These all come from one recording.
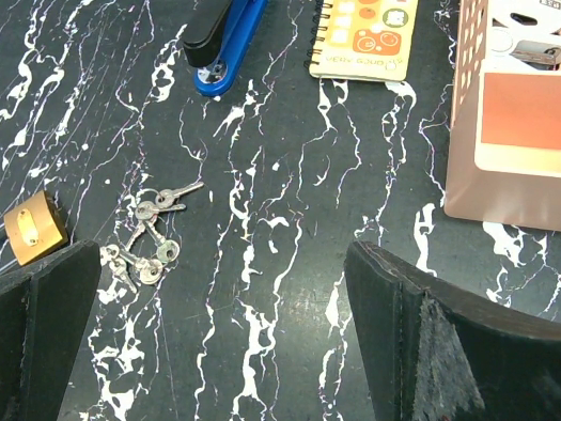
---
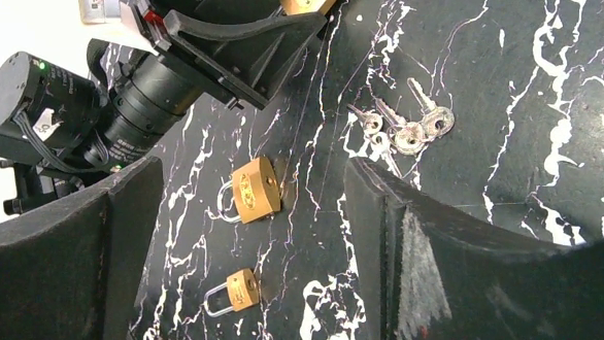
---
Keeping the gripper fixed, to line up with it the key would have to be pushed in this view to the left.
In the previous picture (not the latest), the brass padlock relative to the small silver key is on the left.
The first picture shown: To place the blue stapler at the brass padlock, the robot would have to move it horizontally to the left in the image.
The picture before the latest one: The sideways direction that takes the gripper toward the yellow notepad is right.
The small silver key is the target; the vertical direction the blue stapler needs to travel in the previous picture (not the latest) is down.
